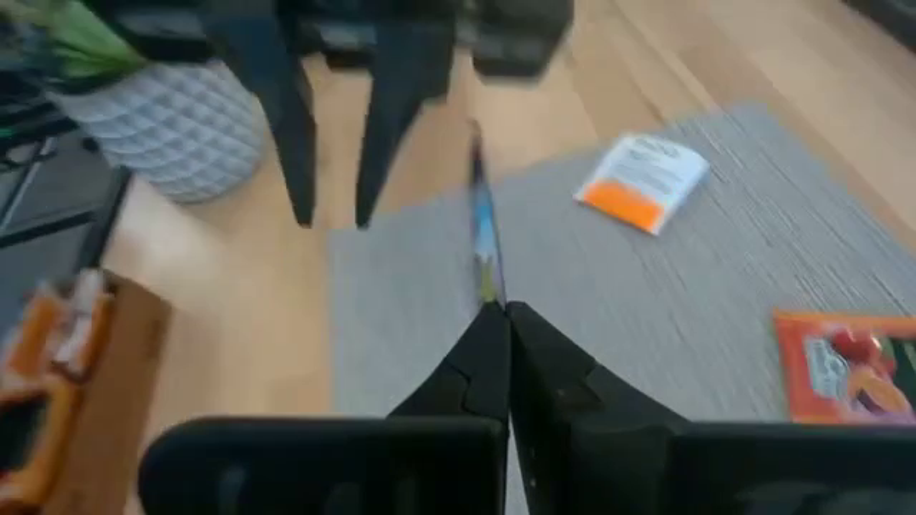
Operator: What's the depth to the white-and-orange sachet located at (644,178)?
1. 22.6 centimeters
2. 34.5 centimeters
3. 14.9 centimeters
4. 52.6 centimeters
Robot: 2
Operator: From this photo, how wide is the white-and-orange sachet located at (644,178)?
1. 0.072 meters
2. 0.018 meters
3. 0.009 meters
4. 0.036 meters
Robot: 1
